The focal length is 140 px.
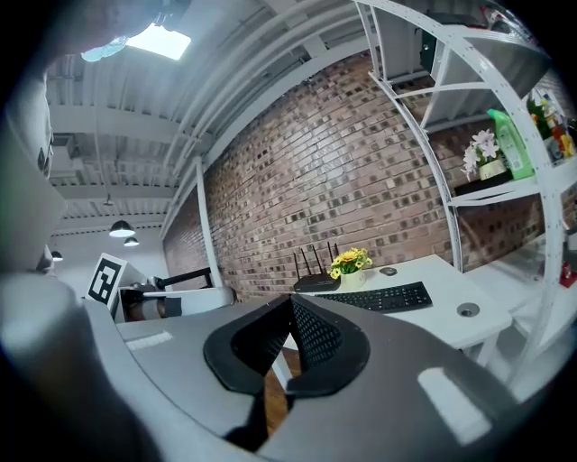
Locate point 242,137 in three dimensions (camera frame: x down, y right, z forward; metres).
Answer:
(-0.994, -0.536, 1.300)

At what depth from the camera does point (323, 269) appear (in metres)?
0.910

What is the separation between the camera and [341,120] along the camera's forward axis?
2.482 feet

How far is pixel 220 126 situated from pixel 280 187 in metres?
1.549

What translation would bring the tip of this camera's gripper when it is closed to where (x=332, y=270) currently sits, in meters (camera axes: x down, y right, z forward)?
(0.155, 0.209, 0.524)

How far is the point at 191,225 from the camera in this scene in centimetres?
218.4

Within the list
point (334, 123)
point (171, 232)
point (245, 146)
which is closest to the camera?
point (334, 123)

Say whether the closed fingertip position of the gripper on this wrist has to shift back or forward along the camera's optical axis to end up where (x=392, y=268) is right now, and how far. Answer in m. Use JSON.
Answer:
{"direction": "forward", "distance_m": 0.467}

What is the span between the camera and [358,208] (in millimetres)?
764

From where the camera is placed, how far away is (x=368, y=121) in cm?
66.5

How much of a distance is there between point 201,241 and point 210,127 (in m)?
1.737

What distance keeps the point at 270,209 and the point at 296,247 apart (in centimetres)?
38.9

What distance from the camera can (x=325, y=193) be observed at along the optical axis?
34.17 inches

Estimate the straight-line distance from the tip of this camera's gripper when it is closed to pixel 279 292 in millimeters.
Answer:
1171

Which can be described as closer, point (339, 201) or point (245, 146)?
point (339, 201)

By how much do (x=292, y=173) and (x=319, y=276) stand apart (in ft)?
2.470

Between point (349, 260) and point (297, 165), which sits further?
point (297, 165)

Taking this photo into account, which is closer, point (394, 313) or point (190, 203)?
point (394, 313)

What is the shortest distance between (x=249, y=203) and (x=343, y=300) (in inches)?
44.64

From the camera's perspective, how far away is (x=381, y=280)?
1.799 ft

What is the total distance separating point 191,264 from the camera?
7.778 feet

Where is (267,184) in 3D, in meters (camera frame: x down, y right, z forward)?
(-0.371, -0.201, 1.137)

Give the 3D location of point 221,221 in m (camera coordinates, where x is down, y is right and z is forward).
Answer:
(-0.074, -0.862, 1.586)

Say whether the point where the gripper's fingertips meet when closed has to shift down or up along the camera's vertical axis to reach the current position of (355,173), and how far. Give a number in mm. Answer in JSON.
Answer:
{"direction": "up", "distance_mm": 381}

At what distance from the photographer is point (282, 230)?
1078 millimetres

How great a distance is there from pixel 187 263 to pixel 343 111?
3567 mm

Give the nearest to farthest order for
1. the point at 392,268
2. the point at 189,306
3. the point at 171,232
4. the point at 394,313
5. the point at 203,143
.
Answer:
the point at 189,306
the point at 394,313
the point at 392,268
the point at 203,143
the point at 171,232
